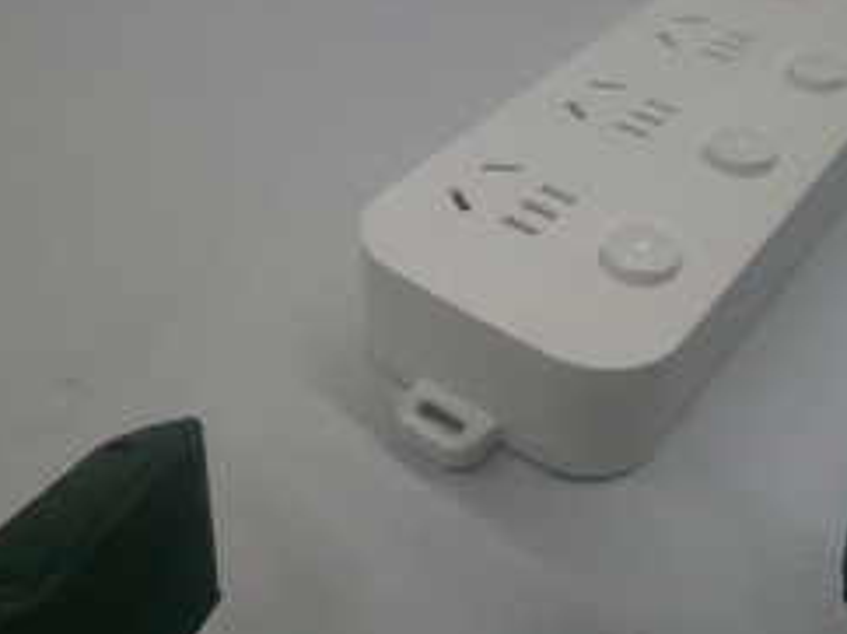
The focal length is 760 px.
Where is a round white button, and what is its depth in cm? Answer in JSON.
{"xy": [638, 253], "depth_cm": 13.7}
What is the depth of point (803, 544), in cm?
13.7
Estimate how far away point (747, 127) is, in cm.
16.3
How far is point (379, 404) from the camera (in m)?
0.16
